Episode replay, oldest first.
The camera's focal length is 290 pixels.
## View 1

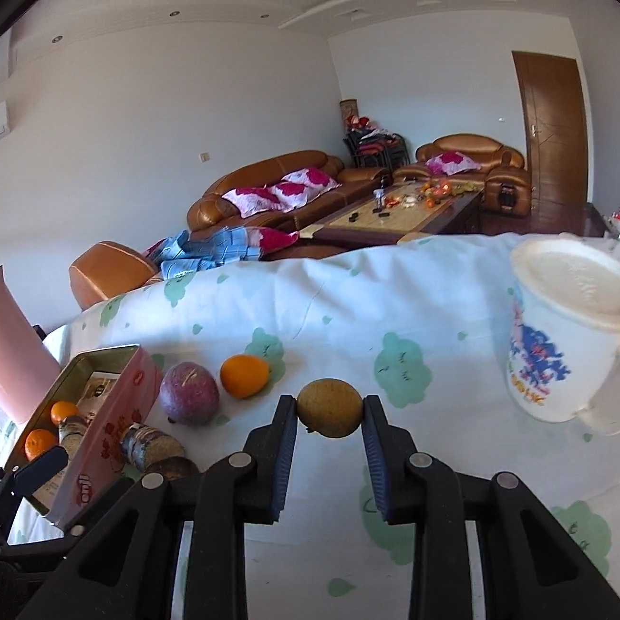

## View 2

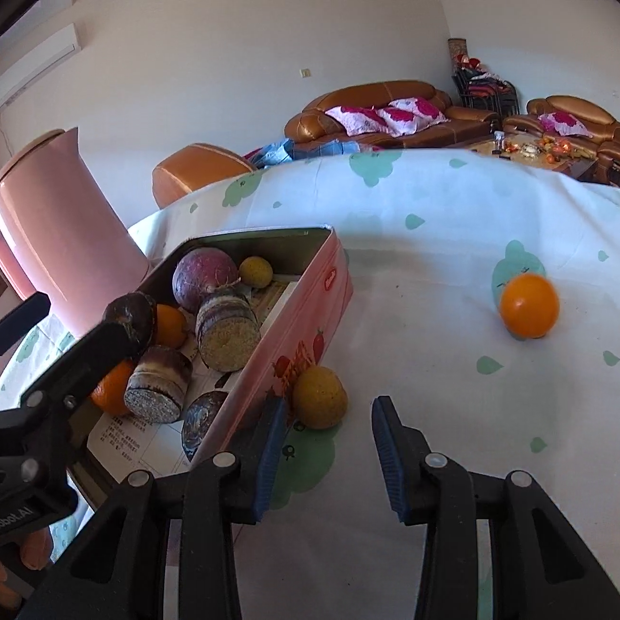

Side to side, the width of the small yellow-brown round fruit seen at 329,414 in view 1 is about 27 mm.
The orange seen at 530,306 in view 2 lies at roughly 126 mm from the camera.
